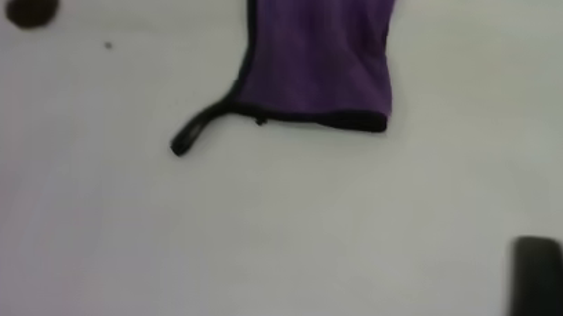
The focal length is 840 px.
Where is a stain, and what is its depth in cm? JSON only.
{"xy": [33, 7], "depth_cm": 57.8}
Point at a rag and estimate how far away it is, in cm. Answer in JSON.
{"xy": [316, 37], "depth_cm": 57.3}
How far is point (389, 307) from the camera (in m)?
0.503
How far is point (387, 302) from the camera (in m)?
0.504
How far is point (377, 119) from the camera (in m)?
0.541
